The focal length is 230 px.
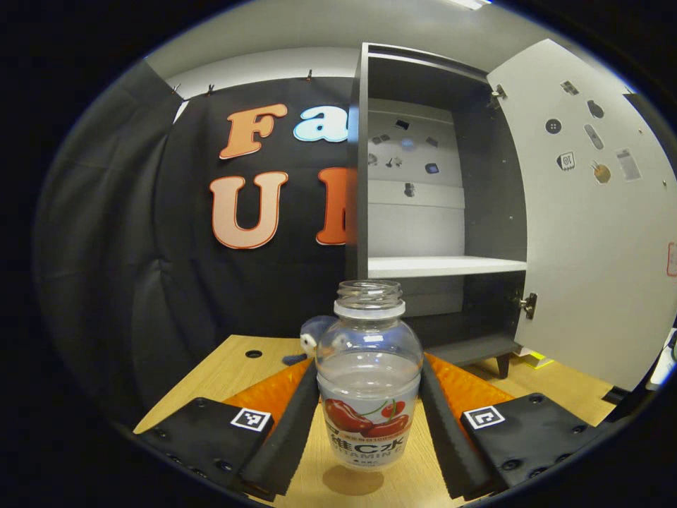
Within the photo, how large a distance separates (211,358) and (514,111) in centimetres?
117.0

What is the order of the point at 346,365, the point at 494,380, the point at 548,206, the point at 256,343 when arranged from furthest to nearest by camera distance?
1. the point at 256,343
2. the point at 494,380
3. the point at 548,206
4. the point at 346,365

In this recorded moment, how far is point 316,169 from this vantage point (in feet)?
2.592

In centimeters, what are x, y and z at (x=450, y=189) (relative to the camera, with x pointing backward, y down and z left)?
(-61.8, -23.4, -34.7)

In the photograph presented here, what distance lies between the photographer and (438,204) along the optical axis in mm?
618

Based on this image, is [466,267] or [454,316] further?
[454,316]

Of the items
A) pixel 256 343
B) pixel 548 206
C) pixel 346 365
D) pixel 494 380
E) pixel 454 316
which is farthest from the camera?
pixel 256 343

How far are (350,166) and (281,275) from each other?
51.0 centimetres

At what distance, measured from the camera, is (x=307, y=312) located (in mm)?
809

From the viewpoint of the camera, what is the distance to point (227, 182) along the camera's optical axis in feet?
2.585

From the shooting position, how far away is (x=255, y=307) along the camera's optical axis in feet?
2.667

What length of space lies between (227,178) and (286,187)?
267mm

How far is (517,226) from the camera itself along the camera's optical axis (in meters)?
0.385

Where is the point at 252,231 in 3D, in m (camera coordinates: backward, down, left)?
(-0.793, -0.093, 0.320)

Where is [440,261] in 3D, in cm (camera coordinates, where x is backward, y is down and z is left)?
(-44.4, 1.8, -21.6)

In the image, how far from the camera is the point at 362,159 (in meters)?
0.315

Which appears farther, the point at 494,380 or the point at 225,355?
the point at 225,355

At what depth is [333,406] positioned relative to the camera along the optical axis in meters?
0.101

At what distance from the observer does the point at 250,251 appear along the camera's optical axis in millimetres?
798

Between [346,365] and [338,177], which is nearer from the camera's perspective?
[346,365]

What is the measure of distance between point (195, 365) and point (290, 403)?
1016 mm

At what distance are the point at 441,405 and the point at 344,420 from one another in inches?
2.28

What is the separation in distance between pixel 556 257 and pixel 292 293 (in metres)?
0.798
